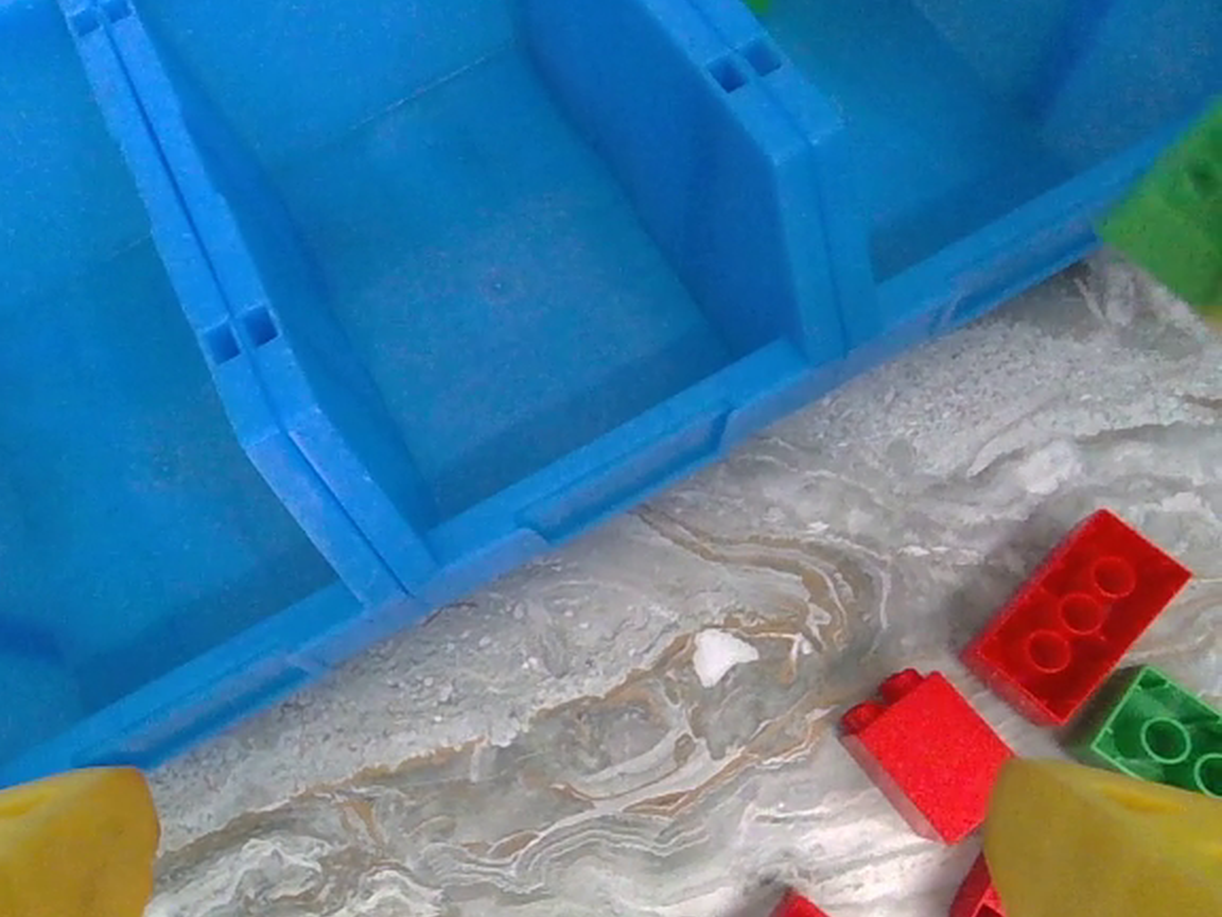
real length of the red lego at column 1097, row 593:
0.066 meters
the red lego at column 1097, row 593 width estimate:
0.035 meters
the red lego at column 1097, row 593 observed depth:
0.257 meters
